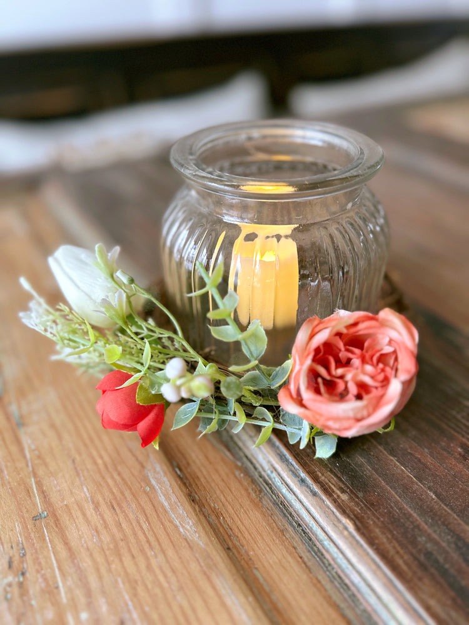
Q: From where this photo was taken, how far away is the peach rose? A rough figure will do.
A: About 25 centimeters from the camera.
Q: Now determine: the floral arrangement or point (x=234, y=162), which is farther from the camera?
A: Point (x=234, y=162) is deeper.
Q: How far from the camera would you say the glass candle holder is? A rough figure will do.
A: I'd say 29 centimeters.
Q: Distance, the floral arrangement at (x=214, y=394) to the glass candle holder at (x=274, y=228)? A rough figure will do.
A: Looks like 7 centimeters.
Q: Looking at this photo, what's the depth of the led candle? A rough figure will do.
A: I'd say 29 centimeters.
